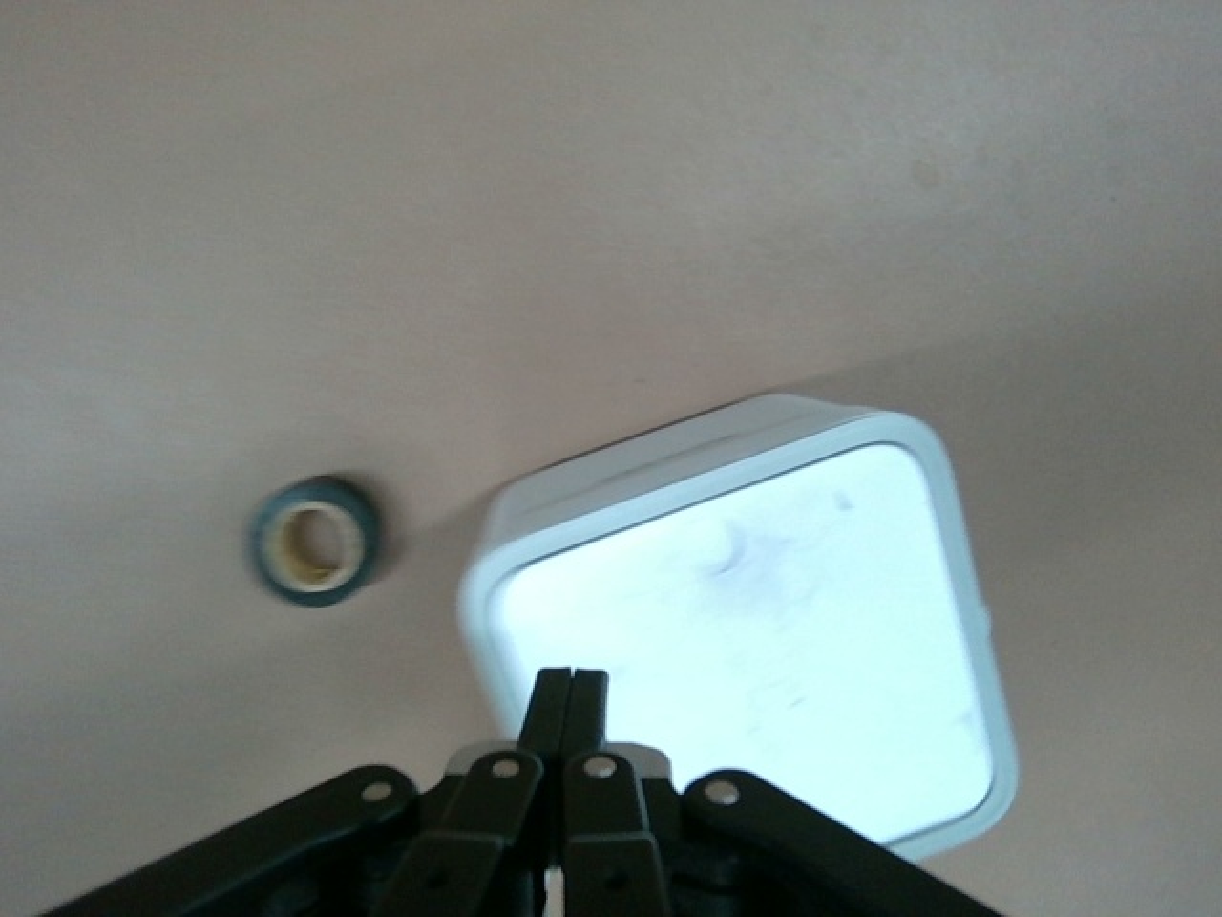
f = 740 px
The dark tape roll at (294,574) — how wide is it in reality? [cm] roughly 5.1 centimetres
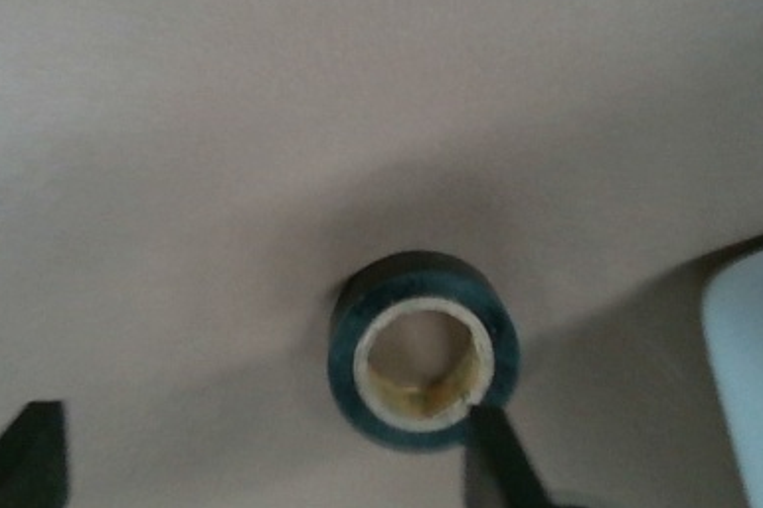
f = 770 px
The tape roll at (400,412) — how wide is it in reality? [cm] roughly 5.0 centimetres
